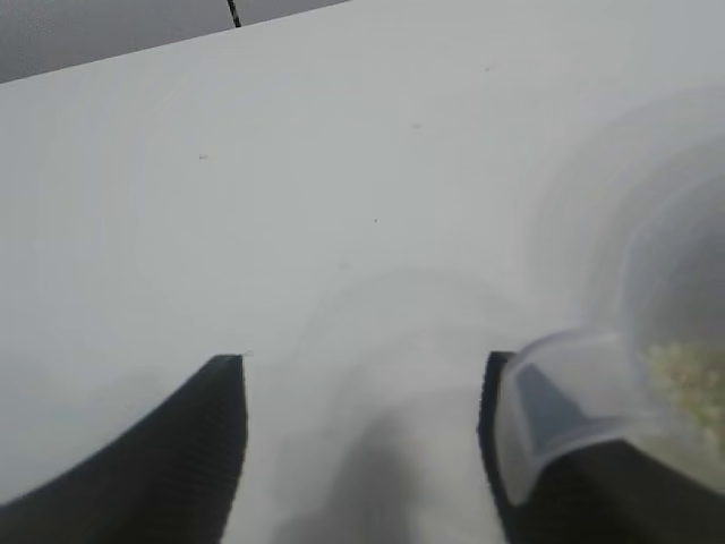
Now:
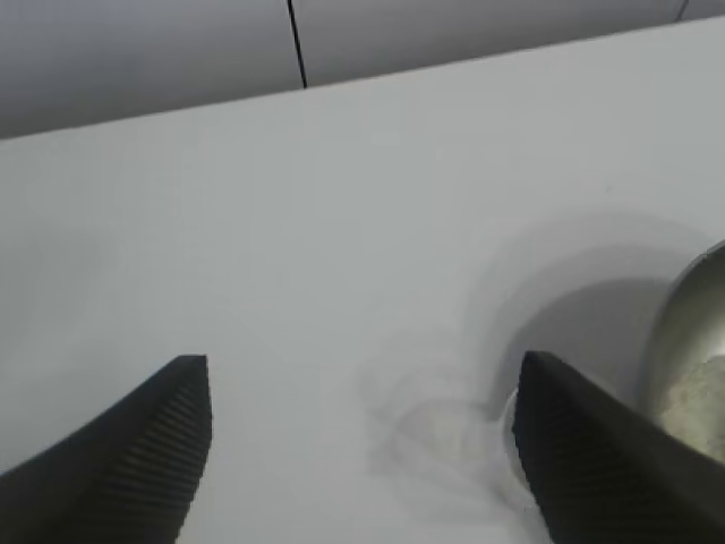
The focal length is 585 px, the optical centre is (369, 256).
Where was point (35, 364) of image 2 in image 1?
out of view
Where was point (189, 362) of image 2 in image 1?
on the gripper
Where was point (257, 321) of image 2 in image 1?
[96, 358]
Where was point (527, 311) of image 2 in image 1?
[645, 221]
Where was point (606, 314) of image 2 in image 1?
out of view
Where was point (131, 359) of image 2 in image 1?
out of view
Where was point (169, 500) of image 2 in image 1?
on the gripper
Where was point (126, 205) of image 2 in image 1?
out of view
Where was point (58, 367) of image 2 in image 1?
out of view
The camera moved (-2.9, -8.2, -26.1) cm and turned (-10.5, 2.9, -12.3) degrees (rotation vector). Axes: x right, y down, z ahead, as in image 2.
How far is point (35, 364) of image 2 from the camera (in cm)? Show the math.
Same point in image 1: out of view, so can't triangulate
Depth ≈ 46.8 cm
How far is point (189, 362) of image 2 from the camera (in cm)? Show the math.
Same point in image 1: it moves with the camera, so can't triangulate
Depth ≈ 11.3 cm
